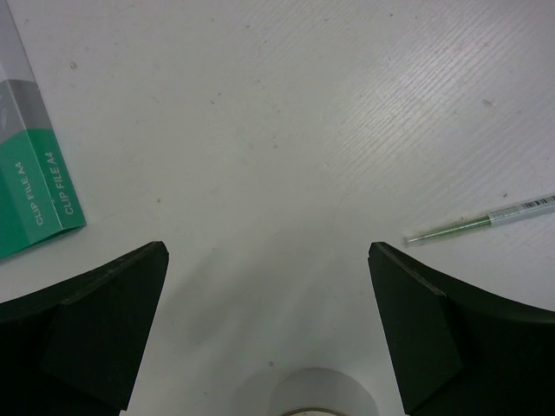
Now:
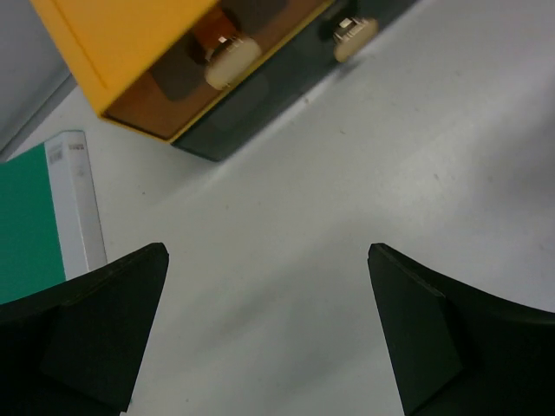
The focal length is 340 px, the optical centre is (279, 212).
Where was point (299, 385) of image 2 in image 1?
[305, 134]
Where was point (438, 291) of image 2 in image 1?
on the gripper
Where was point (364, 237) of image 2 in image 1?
out of view
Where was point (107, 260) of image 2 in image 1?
[23, 47]
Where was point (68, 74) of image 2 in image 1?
out of view
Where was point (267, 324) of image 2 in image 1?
[253, 67]
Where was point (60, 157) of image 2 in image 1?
out of view
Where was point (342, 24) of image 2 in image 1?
out of view
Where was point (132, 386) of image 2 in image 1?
on the gripper
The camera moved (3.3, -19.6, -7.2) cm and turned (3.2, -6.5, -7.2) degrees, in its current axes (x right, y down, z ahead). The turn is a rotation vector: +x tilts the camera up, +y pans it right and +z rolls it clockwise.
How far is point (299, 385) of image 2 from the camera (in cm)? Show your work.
In image 1: (305, 134)
Lens distortion: small
With the camera's turn undone = (305, 134) rotated by (-3.2, 6.5, 7.2) degrees = (352, 159)
Disparity in y = 159 - 385 = -226 px
Pixels from centre = 159 - 212 = -53 px
Depth = (focal length * move down - pixels from centre * move ahead) / disparity = (340 * (-19.6) - (-53) * (-7.2)) / (-226) = (-6664 - 381.6) / (-226) = -7045.6 / (-226) = 31.2 cm
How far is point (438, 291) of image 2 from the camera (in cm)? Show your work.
In image 1: it moves with the camera, so can't triangulate
Depth by eye: about 8.8 cm
